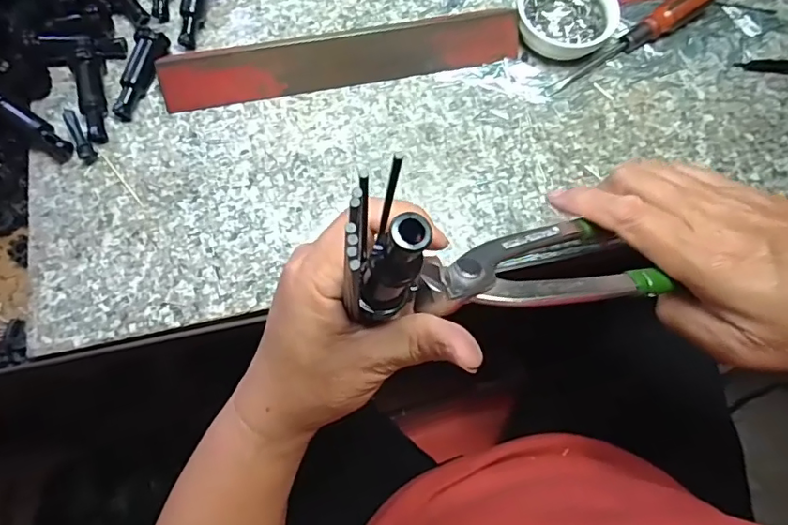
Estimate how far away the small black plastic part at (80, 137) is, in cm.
36.4
